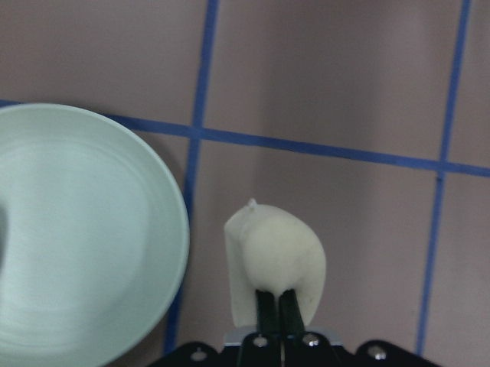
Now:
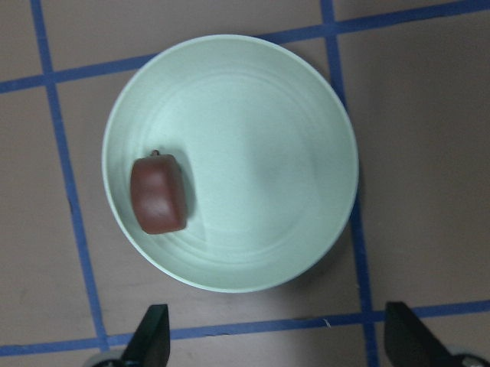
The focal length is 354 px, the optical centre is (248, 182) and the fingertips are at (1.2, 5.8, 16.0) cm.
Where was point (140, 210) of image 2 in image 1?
out of view
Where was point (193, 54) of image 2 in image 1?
[47, 117]
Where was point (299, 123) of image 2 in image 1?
[142, 210]
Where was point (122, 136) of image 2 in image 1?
out of view
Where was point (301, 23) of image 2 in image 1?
[170, 118]
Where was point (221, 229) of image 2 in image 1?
[24, 305]
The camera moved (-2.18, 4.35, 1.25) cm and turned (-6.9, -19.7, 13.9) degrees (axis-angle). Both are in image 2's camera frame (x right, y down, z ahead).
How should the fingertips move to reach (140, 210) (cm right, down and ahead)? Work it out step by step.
Same point in image 1: out of view, so can't triangulate
Depth by eye ≈ 27.0 cm
Right of the camera = (x - centre x) · depth / focal length = (140 - 248) · 27.0 / 354 = -8.2 cm
Down from the camera = (y - centre y) · depth / focal length = (210 - 182) · 27.0 / 354 = 2.1 cm
From the fingertips = (right, down, depth) - fingertips = (-8.2, 2.1, 27.0) - (1.2, 5.8, 16.0) = (-9.4, -3.7, 11.0) cm
If I closed now, would that point be between the fingertips? no
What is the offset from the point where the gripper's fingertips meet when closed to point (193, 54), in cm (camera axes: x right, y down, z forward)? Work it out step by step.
Same point in image 1: (47, 117)
Lens distortion: small
With the camera's turn undone = (47, 117) rotated by (6.9, 19.7, -13.9) degrees = (170, 115)
Disparity in y = 115 - 54 = 61 px
Pixels from centre = 115 - 182 = -67 px
Depth = (focal length · move down - pixels from centre · move ahead) / disparity = (354 · 4.35 - (-67) · 1.25) / 61 = (1539.9 - (-83.75)) / 61 = 1623.65 / 61 = 26.6 cm
Right of the camera = (x - centre x) · depth / focal length = (193 - 248) · 26.6 / 354 = -4.1 cm
Down from the camera = (y - centre y) · depth / focal length = (54 - 182) · 26.6 / 354 = -9.6 cm
From the fingertips = (right, down, depth) - fingertips = (-4.1, -9.6, 26.6) - (1.2, 5.8, 16.0) = (-5.3, -15.4, 10.6) cm
If I closed now, would that point be between the fingertips? no
